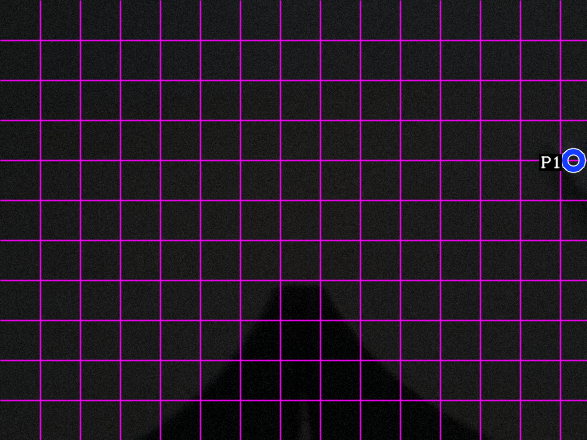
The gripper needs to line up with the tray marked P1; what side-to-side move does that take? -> right by 27.4 cm
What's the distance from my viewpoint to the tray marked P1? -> 44.7 cm
